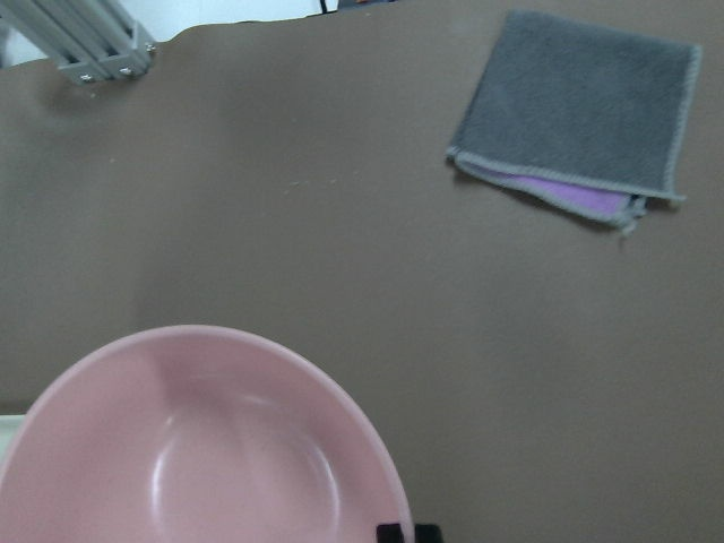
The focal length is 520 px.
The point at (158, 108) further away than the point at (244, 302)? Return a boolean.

True

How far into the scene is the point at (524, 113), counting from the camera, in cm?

33.5

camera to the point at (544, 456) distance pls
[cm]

29.0

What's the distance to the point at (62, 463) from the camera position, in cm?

18.8

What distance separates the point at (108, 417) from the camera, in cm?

19.7

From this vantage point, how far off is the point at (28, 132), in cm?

41.4

